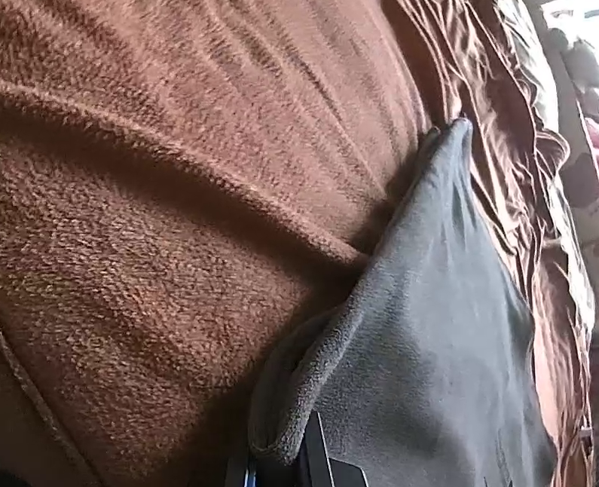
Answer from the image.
Tell me how far into the scene the point at (300, 465) sits, measured from the camera. Measure in centimetres. Roughly is fine. Answer in a sentence.
It's 8 cm away.
Tell me how far into the scene the point at (539, 234) sits, measured from the camera. Measure in centimetres. Roughly is fine. Answer in a sentence.
It's 64 cm away.
Tell me how far into the scene the point at (264, 223) sits, measured from the camera. Measure in centimetres. Roughly is fine. Answer in a sentence.
It's 13 cm away.
Tell me how far into the scene the point at (263, 26) sits, measured from the camera. Measure in centimetres. Roughly is fine. Answer in a sentence.
It's 17 cm away.
Tell me how far into the scene the point at (558, 10) sits, measured from the camera. Measure in centimetres. Roughly is fine. Answer in a sentence.
It's 123 cm away.
Tell me how far into the scene the point at (36, 313) sits, measured from the camera. Measure in centimetres. Roughly is fine. Answer in a sentence.
It's 8 cm away.
Depth estimate for the point at (336, 402), please. Measure in centimetres. Roughly is fine. Tell me briefly.
Somewhere near 14 cm.
